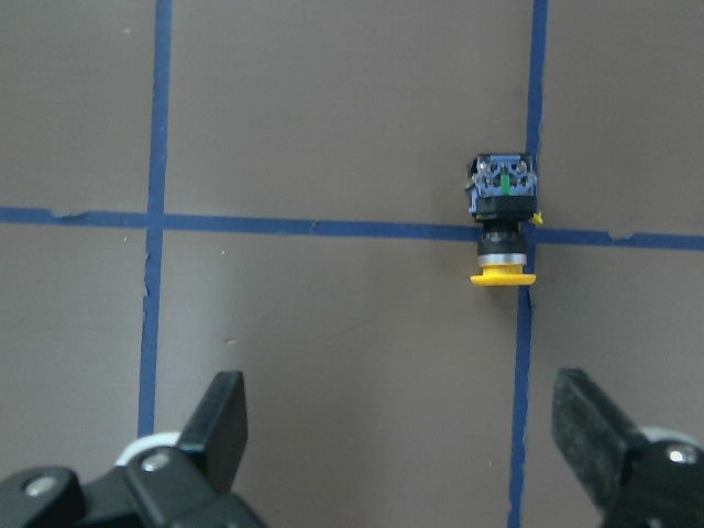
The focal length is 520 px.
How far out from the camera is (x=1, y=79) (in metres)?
0.32

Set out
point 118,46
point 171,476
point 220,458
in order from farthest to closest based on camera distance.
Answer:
point 118,46
point 220,458
point 171,476

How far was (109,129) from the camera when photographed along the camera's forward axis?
32.2cm

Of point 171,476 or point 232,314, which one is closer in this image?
point 171,476

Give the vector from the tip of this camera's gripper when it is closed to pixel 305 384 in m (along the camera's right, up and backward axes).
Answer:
(-0.047, -0.040, -0.172)

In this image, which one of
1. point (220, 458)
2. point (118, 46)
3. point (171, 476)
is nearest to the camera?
point (171, 476)

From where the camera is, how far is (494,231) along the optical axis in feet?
1.01

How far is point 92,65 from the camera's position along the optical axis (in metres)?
0.32

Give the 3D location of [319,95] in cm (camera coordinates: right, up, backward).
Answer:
(-2.6, 10.7, -32.8)

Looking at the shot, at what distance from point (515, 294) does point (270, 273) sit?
0.525 feet

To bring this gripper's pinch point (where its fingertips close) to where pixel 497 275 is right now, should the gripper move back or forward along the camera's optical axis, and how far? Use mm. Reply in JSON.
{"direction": "forward", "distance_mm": 146}

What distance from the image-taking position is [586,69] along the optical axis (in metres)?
0.34

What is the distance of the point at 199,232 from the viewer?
326 mm

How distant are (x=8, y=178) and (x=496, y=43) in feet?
1.05

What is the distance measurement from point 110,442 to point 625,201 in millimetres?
368

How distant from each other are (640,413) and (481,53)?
0.852 feet

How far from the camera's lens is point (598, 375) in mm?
340

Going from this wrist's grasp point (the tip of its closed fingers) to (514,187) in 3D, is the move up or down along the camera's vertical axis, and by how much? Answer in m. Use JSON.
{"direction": "up", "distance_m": 0.083}

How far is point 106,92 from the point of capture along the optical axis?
322mm

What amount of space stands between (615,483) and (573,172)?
268 mm

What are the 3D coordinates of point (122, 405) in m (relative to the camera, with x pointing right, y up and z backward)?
(-0.151, -0.090, -0.326)

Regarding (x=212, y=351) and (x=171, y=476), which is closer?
(x=171, y=476)

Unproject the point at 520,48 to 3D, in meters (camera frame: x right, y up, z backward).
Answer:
(0.104, 0.139, -0.334)

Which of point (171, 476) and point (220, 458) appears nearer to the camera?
point (171, 476)

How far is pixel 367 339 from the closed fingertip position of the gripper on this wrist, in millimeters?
174

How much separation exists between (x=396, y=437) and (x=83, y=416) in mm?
200

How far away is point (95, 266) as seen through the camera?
0.32 metres
